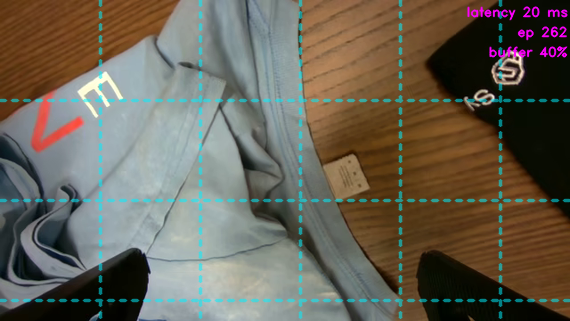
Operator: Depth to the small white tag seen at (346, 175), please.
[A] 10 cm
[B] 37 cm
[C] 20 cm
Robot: C
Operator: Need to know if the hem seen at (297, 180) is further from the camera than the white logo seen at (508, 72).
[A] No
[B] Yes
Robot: B
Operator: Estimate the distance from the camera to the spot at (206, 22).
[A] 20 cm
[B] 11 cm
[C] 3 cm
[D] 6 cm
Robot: A
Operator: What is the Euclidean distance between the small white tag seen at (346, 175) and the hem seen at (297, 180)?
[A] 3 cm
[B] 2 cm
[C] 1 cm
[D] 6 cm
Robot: A
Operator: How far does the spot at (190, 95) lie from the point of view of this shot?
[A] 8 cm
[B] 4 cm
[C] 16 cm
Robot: C
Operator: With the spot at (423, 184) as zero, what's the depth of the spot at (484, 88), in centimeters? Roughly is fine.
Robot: -3 cm
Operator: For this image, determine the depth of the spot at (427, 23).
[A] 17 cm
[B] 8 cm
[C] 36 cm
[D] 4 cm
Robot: A
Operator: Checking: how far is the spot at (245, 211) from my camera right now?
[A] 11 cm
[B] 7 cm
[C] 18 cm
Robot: C
